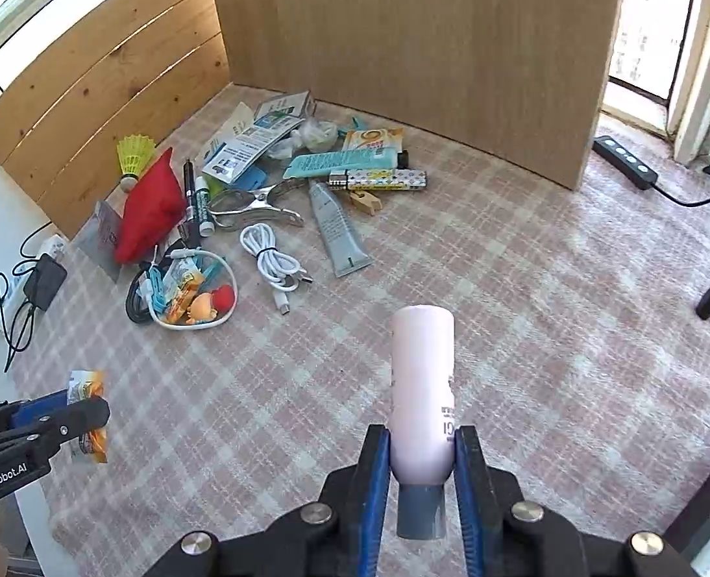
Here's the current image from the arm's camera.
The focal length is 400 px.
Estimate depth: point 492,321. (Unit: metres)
0.246 m

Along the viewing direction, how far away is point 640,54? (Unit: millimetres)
269 mm

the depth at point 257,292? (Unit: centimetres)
31.8 cm

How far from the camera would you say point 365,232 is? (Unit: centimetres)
31.7 cm

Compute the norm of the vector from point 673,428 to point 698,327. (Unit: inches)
3.0 in

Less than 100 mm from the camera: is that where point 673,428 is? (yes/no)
no

